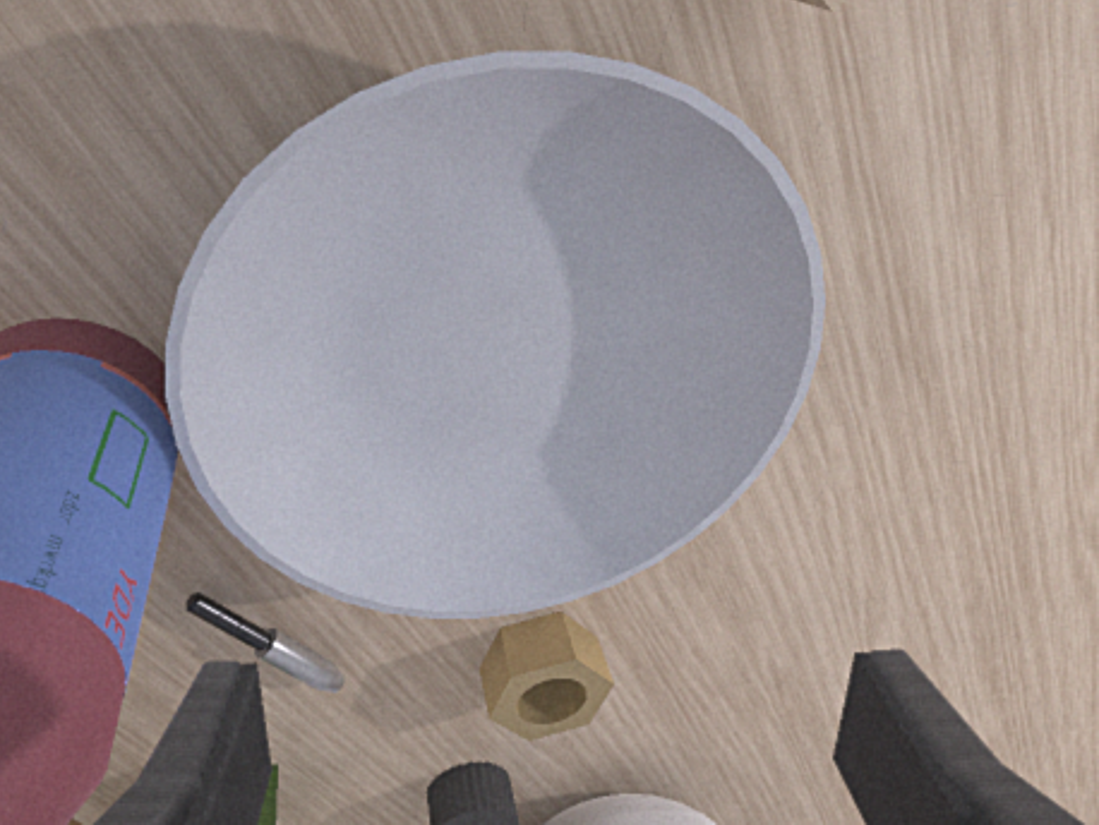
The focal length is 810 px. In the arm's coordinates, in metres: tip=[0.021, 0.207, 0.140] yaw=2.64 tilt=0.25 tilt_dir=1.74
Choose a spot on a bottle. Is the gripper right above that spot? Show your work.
Bottle: pixel (15, 579)
Spot straight below the gripper: (439, 292)
Error right in the picture ≈ -0.079 m
Error up in the picture ≈ -0.004 m
Picture right, in the arm's axes = (cos(yaw), sin(yaw)) = (cos(2.64), sin(2.64)) = (-0.877, 0.481)
Picture up, in the arm's axes = (-sin(yaw), cos(yaw)) = (-0.481, -0.877)
Move = error right × picture right + error up × picture up = -0.079 × (-0.877, 0.481) + (-0.004) × (-0.481, -0.877) = (0.071, -0.034) m
Target = tip + move = (0.021, 0.207) + (0.071, -0.034) = (0.092, 0.173) m
Distance to move = √(0.071² + (-0.034)²) = 0.079 m
Lined up (within 0.02 m)? 0.079 ≥ 0.02, so no
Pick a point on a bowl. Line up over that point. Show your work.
Bowl: pixel (495, 334)
Spot straight below the gripper: (439, 292)
Error right in the picture ≈ 0.014 m
Error up in the picture ≈ -0.014 m
Picture right, in the arm's axes = (cos(yaw), sin(yaw)) = (cos(2.64), sin(2.64)) = (-0.877, 0.481)
Picture up, in the arm's axes = (-sin(yaw), cos(yaw)) = (-0.481, -0.877)
Move = error right × picture right + error up × picture up = 0.014 × (-0.877, 0.481) + (-0.014) × (-0.481, -0.877) = (-0.006, 0.019) m
Target = tip + move = (0.021, 0.207) + (-0.006, 0.019) = (0.015, 0.226) m
Distance to move = √((-0.006)² + 0.019²) = 0.01992 m
Already lined up (within 0.02 m)? 0.01992 < 0.02, so yes
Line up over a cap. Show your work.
Cap: pixel (471, 797)
Spot straight below the gripper: (439, 292)
Error right in the picture ≈ 0.004 m
Error up in the picture ≈ -0.215 m
Picture right, in the arm's axes = (cos(yaw), sin(yaw)) = (cos(2.64), sin(2.64)) = (-0.877, 0.481)
Picture up, in the arm's axes = (-sin(yaw), cos(yaw)) = (-0.481, -0.877)
Move = error right × picture right + error up × picture up = 0.004 × (-0.877, 0.481) + (-0.215) × (-0.481, -0.877) = (0.100, 0.190) m
Target = tip + move = (0.021, 0.207) + (0.100, 0.190) = (0.121, 0.397) m
Distance to move = √(0.100² + 0.190²) = 0.215 m
Already lined up (within 0.02 m)? 0.215 ≥ 0.02, so no
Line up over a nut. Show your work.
Nut: pixel (536, 660)
Spot straight below the gripper: (439, 292)
Error right in the picture ≈ 0.026 m
Error up in the picture ≈ -0.134 m
Picture right, in the arm's axes = (cos(yaw), sin(yaw)) = (cos(2.64), sin(2.64)) = (-0.877, 0.481)
Picture up, in the arm's axes = (-sin(yaw), cos(yaw)) = (-0.481, -0.877)
Move = error right × picture right + error up × picture up = 0.026 × (-0.877, 0.481) + (-0.134) × (-0.481, -0.877) = (0.042, 0.130) m
Target = tip + move = (0.021, 0.207) + (0.042, 0.130) = (0.063, 0.337) m
Distance to move = √(0.042² + 0.130²) = 0.137 m
Already lined up (within 0.02 m)? 0.137 ≥ 0.02, so no
